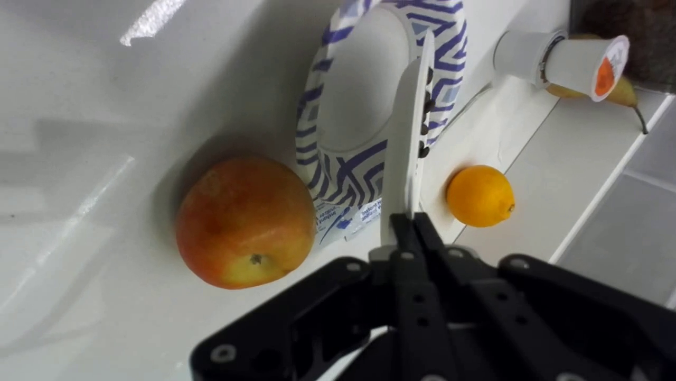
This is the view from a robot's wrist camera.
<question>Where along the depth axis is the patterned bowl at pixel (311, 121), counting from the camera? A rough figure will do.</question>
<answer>Depth: 23cm.</answer>
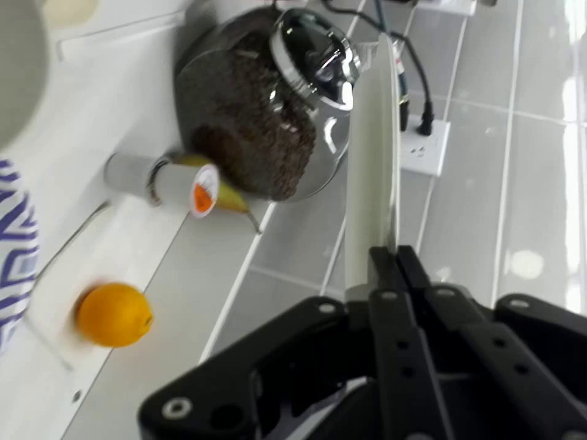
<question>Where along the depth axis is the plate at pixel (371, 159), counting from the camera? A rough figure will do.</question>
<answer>Depth: 17cm.</answer>
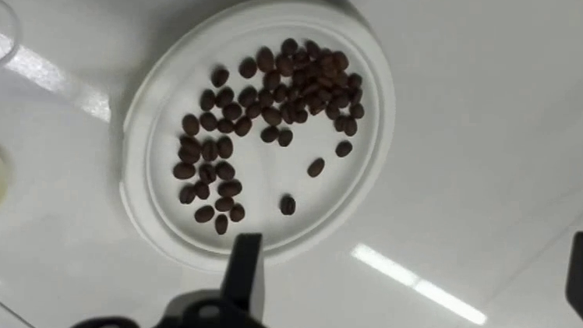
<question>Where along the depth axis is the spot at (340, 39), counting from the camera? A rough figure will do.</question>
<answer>Depth: 28cm.</answer>
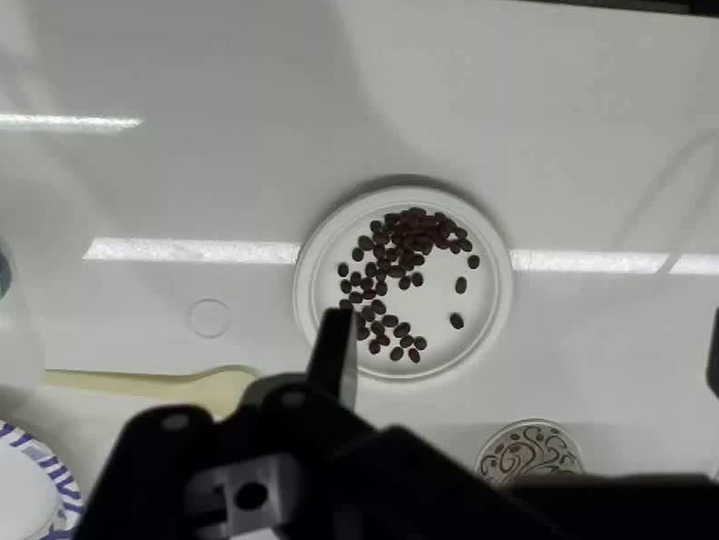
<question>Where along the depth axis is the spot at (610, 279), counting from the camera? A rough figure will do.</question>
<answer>Depth: 48cm.</answer>
